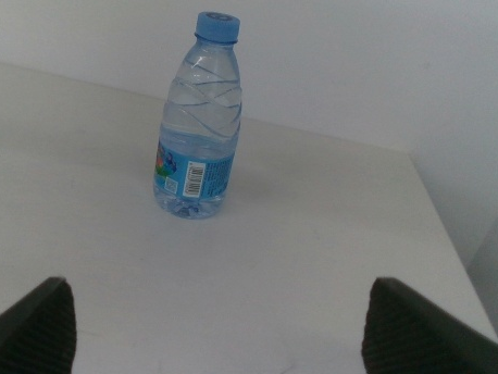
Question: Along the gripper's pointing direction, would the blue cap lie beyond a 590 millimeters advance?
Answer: No.

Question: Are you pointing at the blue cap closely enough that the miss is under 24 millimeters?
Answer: No.

